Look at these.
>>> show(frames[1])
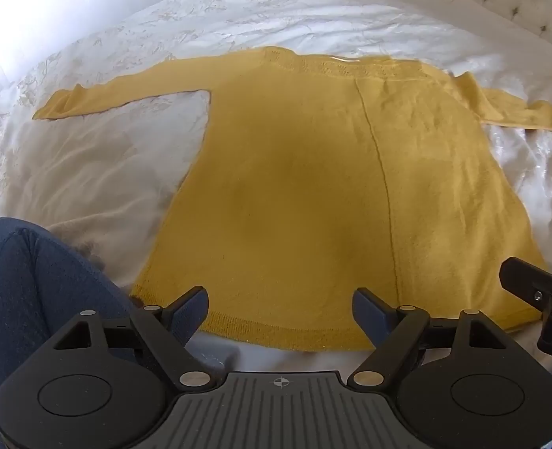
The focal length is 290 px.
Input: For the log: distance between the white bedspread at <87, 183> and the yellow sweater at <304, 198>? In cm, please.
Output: 26
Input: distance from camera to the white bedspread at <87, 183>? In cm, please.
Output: 30
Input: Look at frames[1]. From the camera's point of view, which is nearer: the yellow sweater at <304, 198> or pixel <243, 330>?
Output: pixel <243, 330>
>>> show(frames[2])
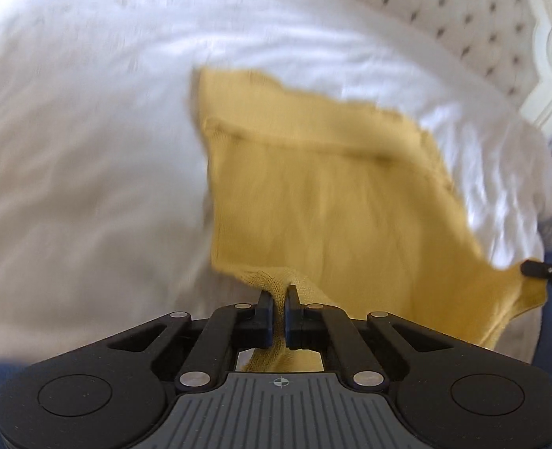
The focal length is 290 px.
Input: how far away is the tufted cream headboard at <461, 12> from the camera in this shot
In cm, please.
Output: 92
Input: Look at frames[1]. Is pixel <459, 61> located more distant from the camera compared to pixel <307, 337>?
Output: yes
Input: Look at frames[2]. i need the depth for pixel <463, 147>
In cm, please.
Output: 55
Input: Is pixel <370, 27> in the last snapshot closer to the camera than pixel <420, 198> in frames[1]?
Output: no
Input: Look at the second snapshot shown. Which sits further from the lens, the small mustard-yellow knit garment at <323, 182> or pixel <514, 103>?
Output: pixel <514, 103>
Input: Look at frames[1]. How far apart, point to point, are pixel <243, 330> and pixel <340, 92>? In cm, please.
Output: 34
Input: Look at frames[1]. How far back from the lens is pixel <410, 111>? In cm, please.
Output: 35
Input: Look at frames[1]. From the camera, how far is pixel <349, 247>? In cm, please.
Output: 25
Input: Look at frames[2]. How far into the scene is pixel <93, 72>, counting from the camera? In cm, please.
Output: 30
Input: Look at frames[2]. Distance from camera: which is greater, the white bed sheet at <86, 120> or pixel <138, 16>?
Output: pixel <138, 16>
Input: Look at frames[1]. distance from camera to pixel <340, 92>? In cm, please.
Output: 38
